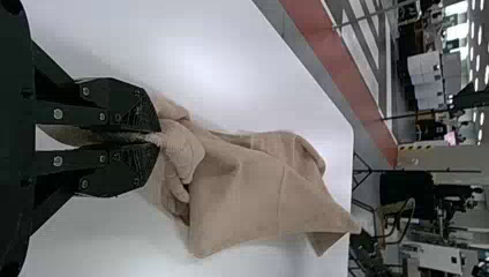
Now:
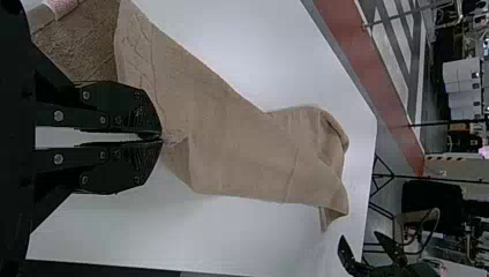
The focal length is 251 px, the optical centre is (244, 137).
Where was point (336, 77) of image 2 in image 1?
[312, 95]
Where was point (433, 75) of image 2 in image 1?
[399, 69]
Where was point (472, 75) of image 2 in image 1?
[433, 68]
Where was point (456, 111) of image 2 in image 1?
[422, 101]
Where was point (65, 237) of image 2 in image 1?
out of view
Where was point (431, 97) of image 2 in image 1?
[399, 89]
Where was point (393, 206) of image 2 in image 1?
[373, 200]
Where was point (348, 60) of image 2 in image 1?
[321, 62]
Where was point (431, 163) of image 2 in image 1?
[404, 153]
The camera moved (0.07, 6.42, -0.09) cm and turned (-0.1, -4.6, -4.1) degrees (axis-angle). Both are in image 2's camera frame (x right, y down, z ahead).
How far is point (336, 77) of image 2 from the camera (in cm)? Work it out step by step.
In image 1: (312, 95)
Lens distortion: small
With the camera's turn undone = (312, 95) rotated by (0.1, 4.6, 4.1) degrees = (337, 99)
Shift in y = 99 − 77 = 22 px
Pixels from centre = 99 − 137 = -38 px
Depth = (focal length × move down − pixels from centre × move ahead) / shift = (251 × 6.42 − (-38) × (-0.09)) / 22 = (1611.42 − 3.42) / 22 = 1608 / 22 = 73.1 cm
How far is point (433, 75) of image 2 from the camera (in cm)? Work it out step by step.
In image 1: (399, 69)
Lens distortion: small
With the camera's turn undone = (399, 69) rotated by (0.1, 4.6, 4.1) degrees = (433, 77)
Shift in y = 77 − 75 = 2 px, too small to triangulate
Depth ≈ 728.9 cm
